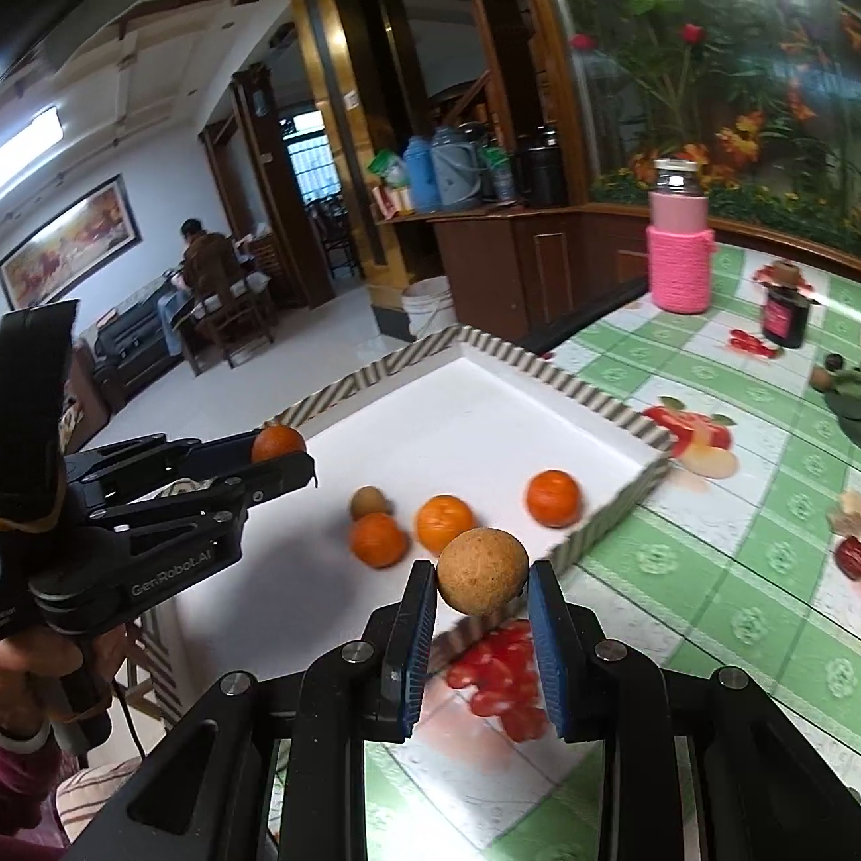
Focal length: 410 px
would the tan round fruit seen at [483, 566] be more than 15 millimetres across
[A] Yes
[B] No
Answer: [A] Yes
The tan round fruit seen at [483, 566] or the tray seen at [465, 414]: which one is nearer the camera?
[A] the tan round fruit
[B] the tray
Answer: [A] the tan round fruit
